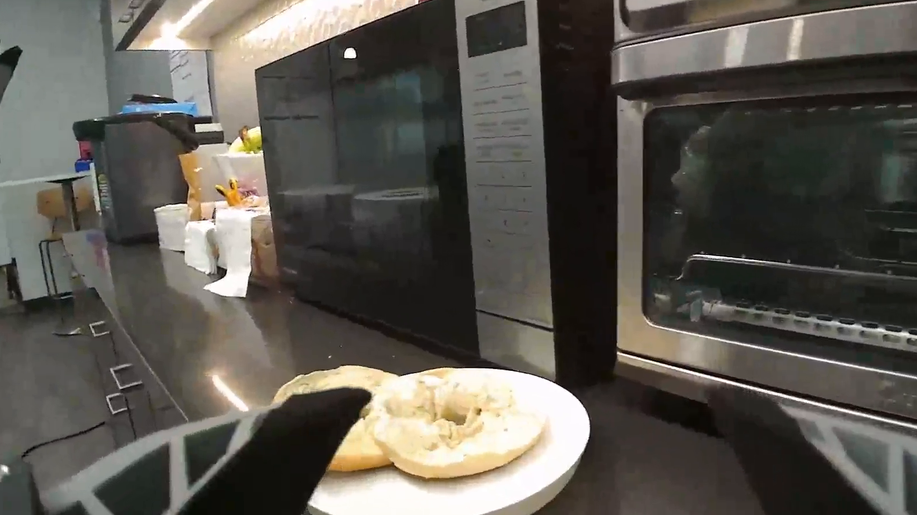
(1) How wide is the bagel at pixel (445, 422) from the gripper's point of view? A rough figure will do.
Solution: 9cm
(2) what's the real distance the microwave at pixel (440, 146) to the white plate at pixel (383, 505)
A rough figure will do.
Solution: 28cm
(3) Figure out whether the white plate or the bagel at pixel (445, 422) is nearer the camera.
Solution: the white plate
